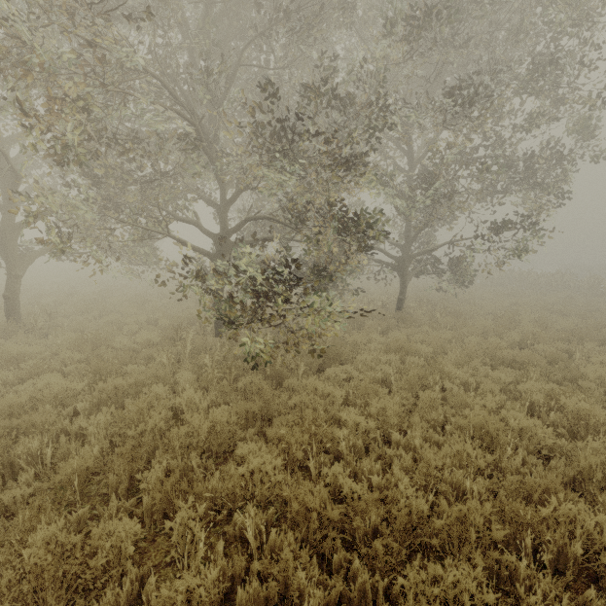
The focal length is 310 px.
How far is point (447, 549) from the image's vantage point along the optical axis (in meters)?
3.14

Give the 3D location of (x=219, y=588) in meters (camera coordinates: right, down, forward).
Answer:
(-0.75, 2.56, 2.80)

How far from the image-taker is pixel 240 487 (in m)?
3.75

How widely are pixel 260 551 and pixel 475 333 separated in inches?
397

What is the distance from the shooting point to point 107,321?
1075 cm

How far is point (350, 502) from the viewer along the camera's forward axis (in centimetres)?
374

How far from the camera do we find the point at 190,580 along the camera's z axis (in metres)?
2.55

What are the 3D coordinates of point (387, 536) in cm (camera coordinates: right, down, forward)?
(86, 236, 314)

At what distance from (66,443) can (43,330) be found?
676cm

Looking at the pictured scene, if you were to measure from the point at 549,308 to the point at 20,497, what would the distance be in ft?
64.8

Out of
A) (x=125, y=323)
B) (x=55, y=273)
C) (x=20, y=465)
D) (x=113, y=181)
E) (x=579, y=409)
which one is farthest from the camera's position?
(x=55, y=273)

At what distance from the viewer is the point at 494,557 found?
3.02 m

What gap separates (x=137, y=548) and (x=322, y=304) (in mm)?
4087

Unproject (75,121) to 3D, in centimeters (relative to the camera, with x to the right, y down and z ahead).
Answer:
(-360, -288, 495)

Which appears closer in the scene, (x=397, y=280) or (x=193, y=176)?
(x=193, y=176)

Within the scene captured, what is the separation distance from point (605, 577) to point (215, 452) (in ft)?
15.1

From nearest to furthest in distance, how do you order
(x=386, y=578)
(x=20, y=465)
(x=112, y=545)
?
1. (x=386, y=578)
2. (x=112, y=545)
3. (x=20, y=465)

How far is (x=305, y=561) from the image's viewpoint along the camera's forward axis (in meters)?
2.93

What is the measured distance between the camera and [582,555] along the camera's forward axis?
3358 mm

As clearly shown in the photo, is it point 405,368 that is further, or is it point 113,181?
point 405,368

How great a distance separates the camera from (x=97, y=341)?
8.56 metres

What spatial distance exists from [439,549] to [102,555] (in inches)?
127
